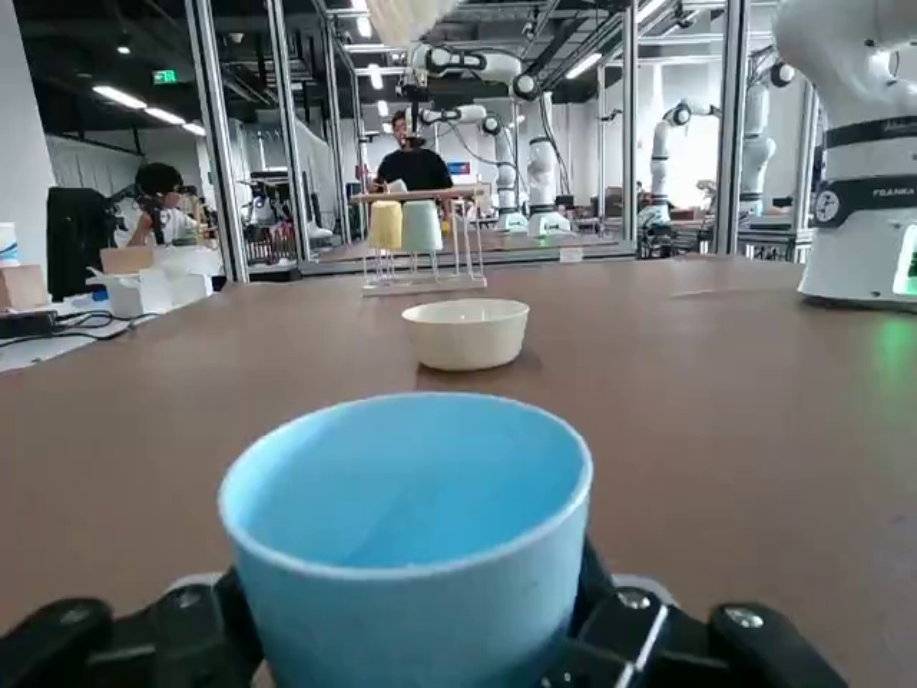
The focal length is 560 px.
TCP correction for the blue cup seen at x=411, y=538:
left 0.6cm and down 0.2cm
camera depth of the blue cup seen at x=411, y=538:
15.6cm
